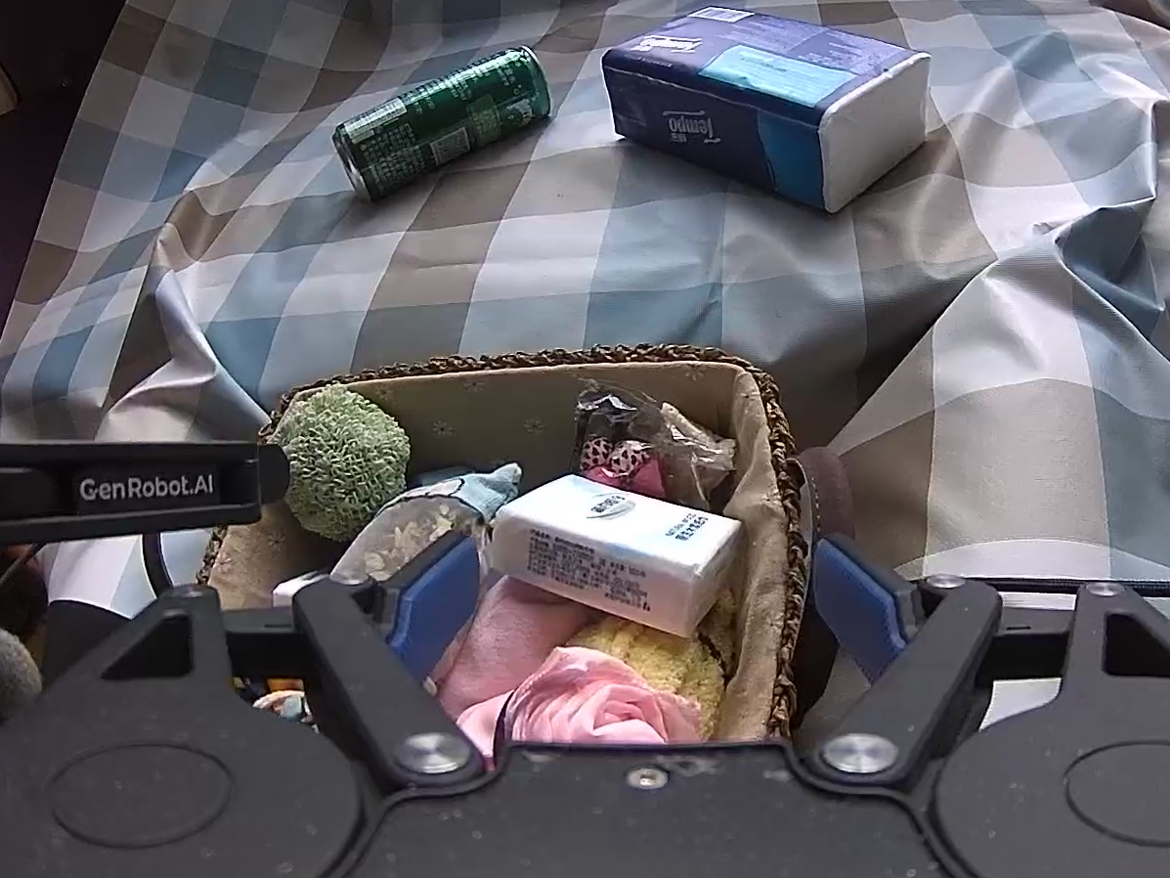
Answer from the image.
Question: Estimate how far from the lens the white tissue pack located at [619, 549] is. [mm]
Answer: 227

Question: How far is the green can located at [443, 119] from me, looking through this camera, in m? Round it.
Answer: 0.43

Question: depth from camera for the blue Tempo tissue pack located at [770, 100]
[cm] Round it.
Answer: 32

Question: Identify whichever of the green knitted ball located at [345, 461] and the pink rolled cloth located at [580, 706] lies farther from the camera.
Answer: green knitted ball

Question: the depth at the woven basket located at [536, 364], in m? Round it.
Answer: 0.30

